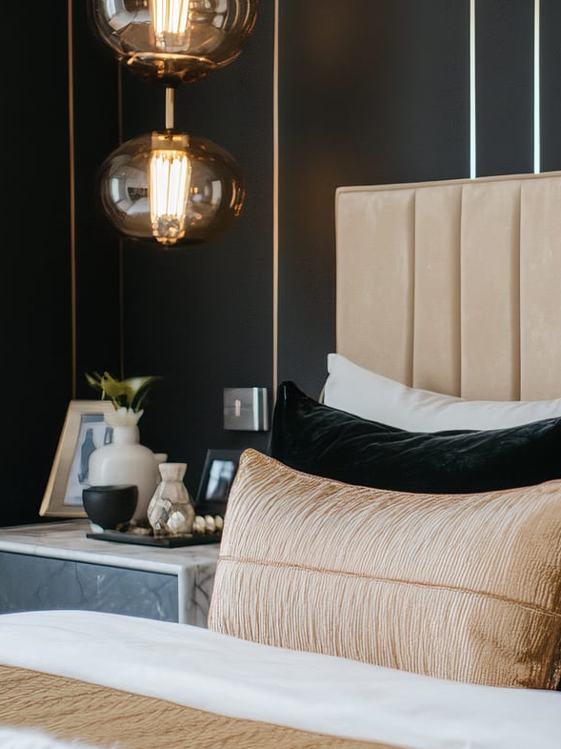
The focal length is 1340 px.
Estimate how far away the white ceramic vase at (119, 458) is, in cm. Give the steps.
Edges: (134, 411), (134, 522)
Physical span ≈ 24.7 cm
Span in the image = 522 - 411 = 111 px
Distance from the camera = focal length * physical span / span in the image = 1340 * 24.7 / 111 = 298.2 cm
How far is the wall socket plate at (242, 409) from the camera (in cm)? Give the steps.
Edges: (222, 409), (268, 409)
Physical span ≈ 11.0 cm
Span in the image = 268 - 222 = 46 px
Distance from the camera = focal length * physical span / span in the image = 1340 * 11.0 / 46 = 320.4 cm
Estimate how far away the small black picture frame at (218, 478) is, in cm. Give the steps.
Edges: (225, 449), (209, 515)
Physical span ≈ 15.3 cm
Span in the image = sqrt((225 - 209)^2 + (515 - 449)^2) = 68 px
Distance from the camera = focal length * physical span / span in the image = 1340 * 15.3 / 68 = 301.5 cm
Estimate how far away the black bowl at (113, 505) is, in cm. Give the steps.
Edges: (83, 507), (137, 507)
Physical span ≈ 11.7 cm
Span in the image = 137 - 83 = 54 px
Distance from the camera = focal length * physical span / span in the image = 1340 * 11.7 / 54 = 290.3 cm
